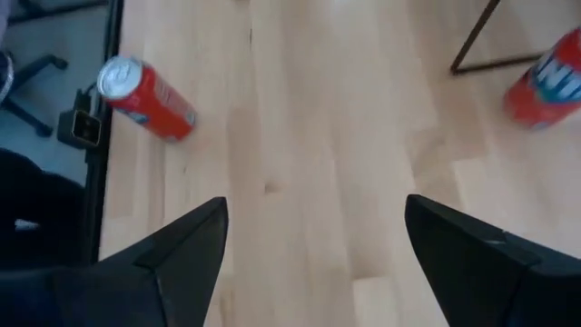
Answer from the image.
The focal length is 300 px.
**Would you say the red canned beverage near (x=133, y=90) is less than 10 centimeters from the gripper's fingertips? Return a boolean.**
false

